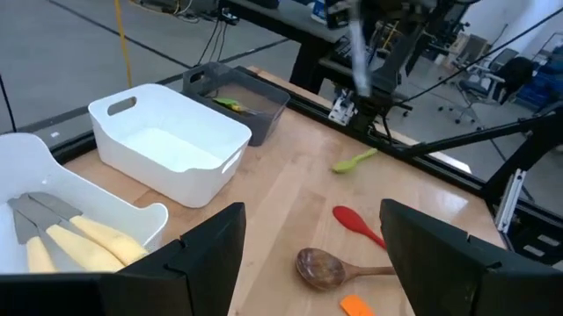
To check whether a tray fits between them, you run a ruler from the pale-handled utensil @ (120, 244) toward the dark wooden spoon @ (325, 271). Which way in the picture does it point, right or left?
right
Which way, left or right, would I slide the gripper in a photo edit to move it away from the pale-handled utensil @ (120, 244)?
right
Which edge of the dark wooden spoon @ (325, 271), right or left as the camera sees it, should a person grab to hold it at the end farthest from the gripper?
right
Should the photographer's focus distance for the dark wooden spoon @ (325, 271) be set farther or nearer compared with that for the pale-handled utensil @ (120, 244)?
farther
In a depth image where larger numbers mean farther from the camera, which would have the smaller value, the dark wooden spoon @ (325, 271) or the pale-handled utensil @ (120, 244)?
the pale-handled utensil
